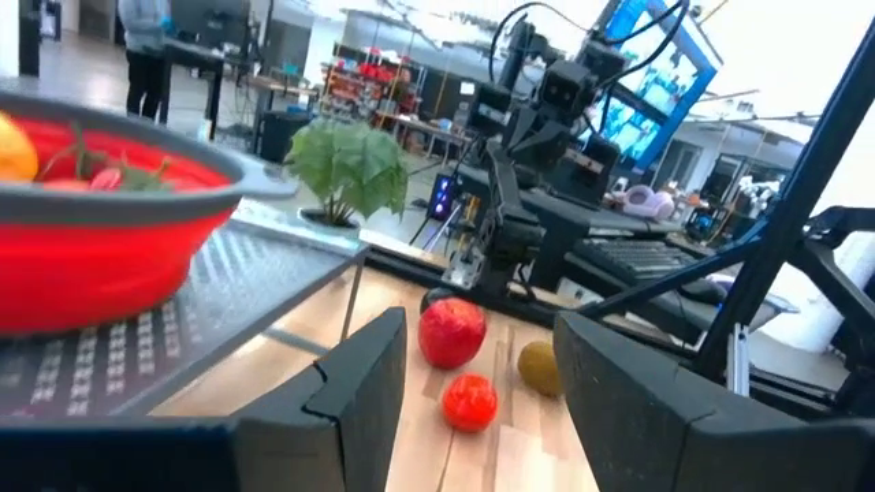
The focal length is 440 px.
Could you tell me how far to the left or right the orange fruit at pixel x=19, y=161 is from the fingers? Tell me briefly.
Probably 9.5 inches left.

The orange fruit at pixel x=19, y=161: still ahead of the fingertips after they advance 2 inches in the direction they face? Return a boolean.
True

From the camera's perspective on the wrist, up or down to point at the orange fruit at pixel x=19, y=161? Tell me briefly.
Up, in the camera frame.

